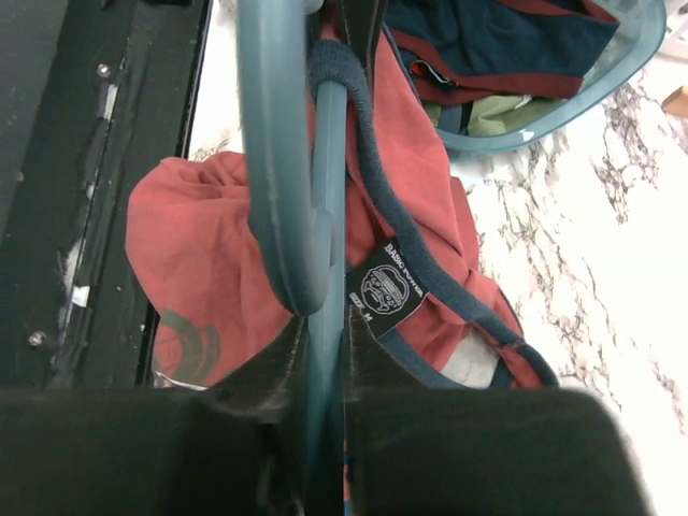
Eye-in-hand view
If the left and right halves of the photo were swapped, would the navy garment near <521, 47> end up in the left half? yes
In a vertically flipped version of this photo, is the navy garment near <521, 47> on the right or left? right
